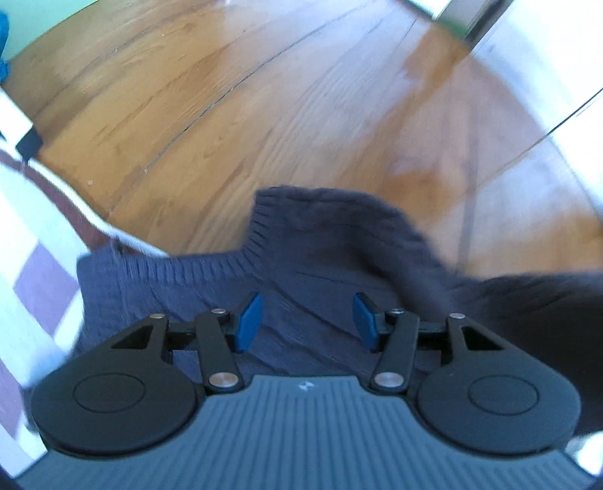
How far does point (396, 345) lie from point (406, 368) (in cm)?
1.2

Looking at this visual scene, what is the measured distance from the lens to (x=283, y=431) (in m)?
0.050

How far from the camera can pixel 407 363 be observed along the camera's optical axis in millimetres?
71

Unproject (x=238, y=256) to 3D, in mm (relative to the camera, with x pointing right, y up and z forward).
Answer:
(-50, -4, 201)

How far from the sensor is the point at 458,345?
0.075 metres

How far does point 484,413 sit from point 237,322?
89 millimetres

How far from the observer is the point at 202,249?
0.204 metres

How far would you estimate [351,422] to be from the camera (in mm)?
52

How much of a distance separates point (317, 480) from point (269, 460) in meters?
0.010

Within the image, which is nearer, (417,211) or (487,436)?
(487,436)

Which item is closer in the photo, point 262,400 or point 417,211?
point 262,400

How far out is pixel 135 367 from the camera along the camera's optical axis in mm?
61

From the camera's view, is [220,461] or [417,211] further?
[417,211]

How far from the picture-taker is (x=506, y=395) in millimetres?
51

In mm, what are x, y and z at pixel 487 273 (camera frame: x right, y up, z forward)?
(226, -28, 299)

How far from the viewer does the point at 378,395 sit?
2.38 inches
